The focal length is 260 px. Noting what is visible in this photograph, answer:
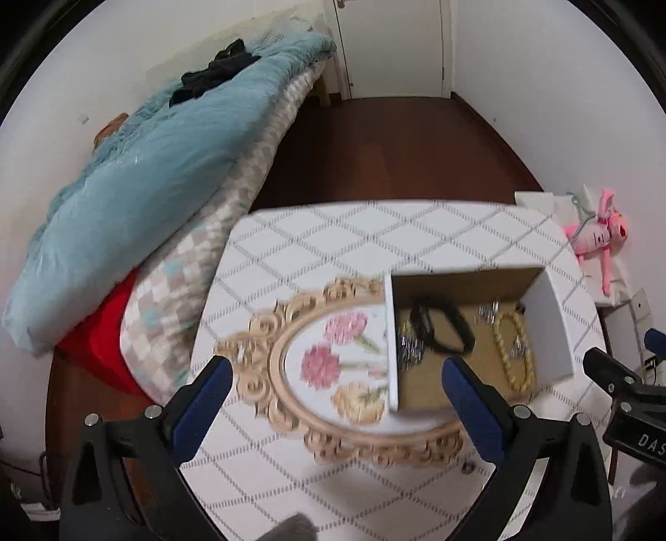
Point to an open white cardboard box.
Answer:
(558,329)

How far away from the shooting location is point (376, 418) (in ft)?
0.727

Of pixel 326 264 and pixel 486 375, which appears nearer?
pixel 486 375

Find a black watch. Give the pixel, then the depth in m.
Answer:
[441, 329], 0.255 m

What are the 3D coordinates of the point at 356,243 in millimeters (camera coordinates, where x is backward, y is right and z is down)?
(-334, 27, -52)

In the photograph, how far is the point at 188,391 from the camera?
0.078 metres

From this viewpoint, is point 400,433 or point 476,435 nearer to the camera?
point 476,435

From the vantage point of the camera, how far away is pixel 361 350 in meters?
0.261

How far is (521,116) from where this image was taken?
31.38 inches

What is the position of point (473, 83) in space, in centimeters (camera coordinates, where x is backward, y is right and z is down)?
(-115.1, 94.2, -136.8)

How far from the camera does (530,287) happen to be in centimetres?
22.7

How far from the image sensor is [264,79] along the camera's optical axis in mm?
611

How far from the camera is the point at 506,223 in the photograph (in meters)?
0.317

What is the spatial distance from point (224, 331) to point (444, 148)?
54.25 inches

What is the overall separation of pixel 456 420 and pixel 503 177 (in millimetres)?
1270

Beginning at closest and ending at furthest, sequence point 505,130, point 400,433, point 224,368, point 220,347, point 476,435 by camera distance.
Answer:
point 476,435 → point 224,368 → point 400,433 → point 220,347 → point 505,130

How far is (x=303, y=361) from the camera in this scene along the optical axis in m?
0.264

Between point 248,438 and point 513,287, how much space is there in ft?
1.085

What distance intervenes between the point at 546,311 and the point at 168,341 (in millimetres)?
469

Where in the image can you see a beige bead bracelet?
(516, 354)
